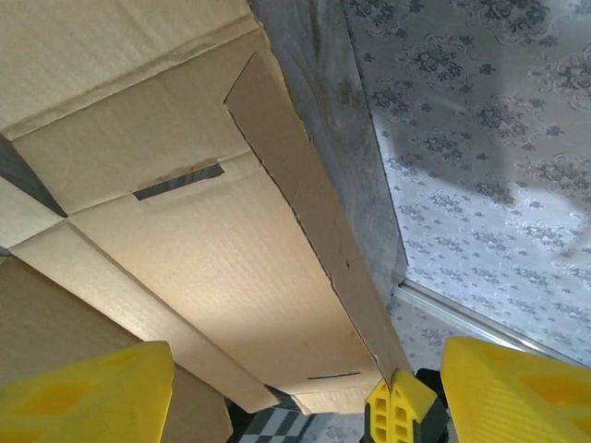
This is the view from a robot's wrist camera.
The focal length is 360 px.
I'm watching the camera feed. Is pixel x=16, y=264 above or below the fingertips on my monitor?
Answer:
above
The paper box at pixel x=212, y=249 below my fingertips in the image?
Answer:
no
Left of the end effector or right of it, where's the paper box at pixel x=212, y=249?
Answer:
left
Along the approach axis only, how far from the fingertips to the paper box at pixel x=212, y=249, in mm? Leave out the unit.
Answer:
137
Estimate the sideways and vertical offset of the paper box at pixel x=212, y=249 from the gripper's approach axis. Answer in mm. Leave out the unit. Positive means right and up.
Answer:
(-60, -47)
